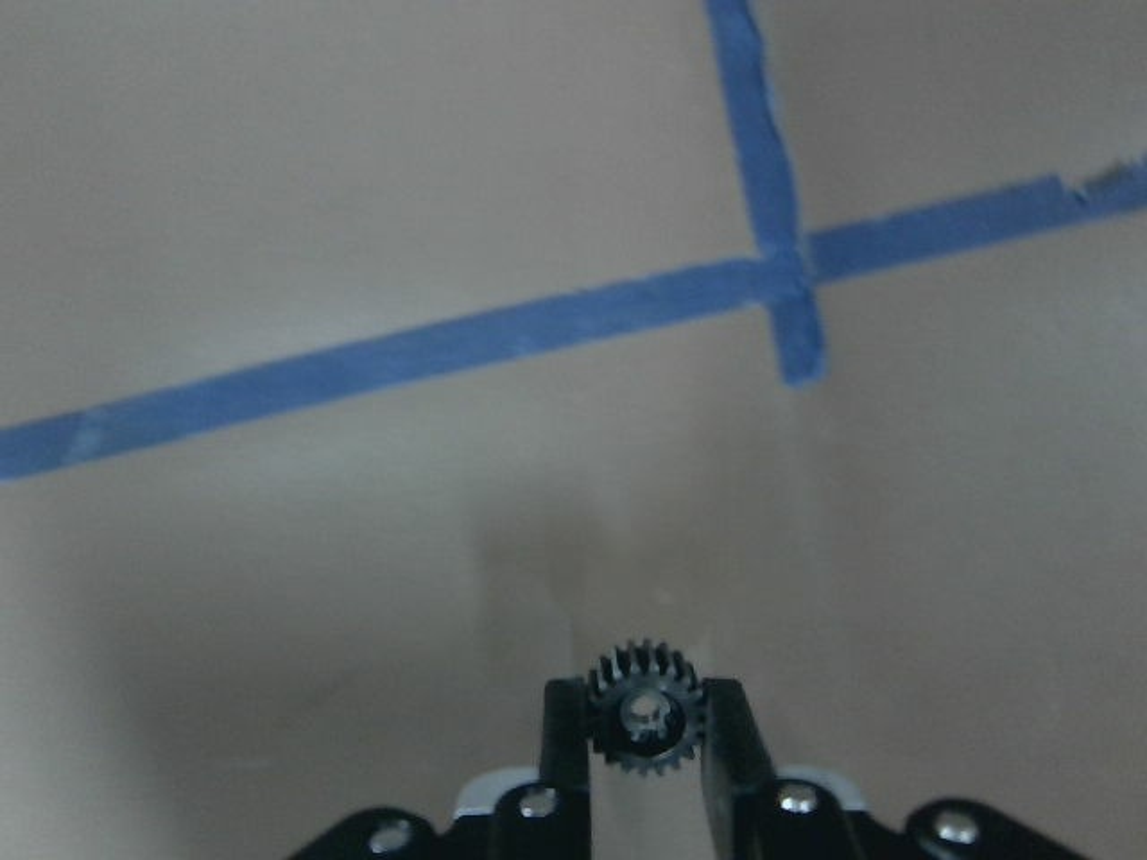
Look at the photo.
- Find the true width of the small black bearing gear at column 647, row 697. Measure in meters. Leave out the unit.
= 0.019
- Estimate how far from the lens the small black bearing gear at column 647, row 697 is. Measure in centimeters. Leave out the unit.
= 14.2
